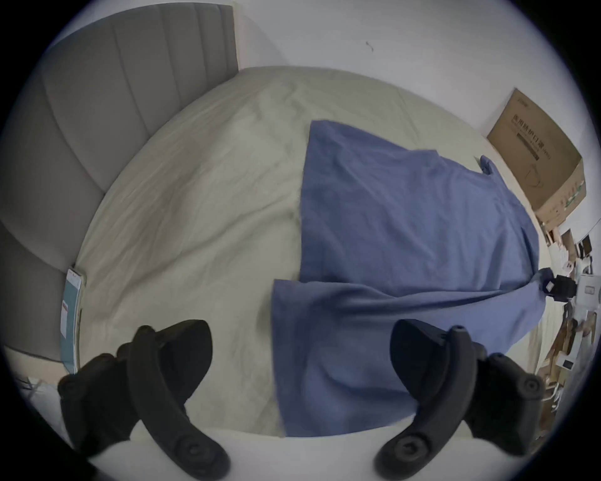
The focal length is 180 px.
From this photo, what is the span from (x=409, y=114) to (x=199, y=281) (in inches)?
23.83

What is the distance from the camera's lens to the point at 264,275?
0.15 metres

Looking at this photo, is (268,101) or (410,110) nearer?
(268,101)

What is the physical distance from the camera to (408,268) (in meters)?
0.16

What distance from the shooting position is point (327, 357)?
0.12m

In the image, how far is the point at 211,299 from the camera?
136 millimetres

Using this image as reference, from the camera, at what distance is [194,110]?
30.2 centimetres

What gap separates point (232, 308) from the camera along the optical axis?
13.5 centimetres

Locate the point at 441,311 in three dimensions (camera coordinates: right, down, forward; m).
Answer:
(0.147, 0.073, 0.139)

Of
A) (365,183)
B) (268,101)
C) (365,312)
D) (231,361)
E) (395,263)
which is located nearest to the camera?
(231,361)

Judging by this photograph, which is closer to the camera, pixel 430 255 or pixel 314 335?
pixel 314 335

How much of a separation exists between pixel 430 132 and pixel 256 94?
0.45 m

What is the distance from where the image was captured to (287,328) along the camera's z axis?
0.429 feet

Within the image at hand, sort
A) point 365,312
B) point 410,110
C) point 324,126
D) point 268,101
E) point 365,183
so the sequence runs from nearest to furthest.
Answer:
point 365,312 < point 365,183 < point 324,126 < point 268,101 < point 410,110

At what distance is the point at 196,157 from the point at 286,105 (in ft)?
0.71

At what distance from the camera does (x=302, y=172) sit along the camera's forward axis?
20.4 centimetres

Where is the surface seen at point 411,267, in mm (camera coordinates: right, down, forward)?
(114, 27, 160)

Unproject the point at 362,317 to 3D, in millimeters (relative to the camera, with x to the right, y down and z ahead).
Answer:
(52, 65, 137)

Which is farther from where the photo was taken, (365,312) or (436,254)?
(436,254)

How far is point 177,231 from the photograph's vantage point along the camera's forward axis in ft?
0.53

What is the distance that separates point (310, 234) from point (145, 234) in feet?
0.63

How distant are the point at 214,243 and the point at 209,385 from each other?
13.1 cm

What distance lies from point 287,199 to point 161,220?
0.15m
